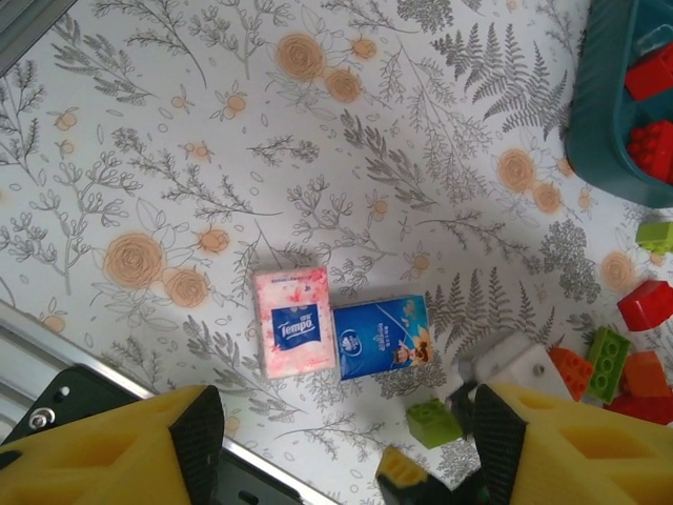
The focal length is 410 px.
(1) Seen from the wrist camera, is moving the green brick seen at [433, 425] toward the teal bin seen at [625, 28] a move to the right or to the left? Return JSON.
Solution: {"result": "right"}
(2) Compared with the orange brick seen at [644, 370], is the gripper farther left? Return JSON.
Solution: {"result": true}
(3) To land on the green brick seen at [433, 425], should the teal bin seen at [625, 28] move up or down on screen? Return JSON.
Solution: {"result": "down"}
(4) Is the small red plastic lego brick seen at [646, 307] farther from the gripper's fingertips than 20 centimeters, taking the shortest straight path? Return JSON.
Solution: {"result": true}
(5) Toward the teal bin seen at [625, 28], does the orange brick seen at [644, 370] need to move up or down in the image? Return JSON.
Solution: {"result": "up"}
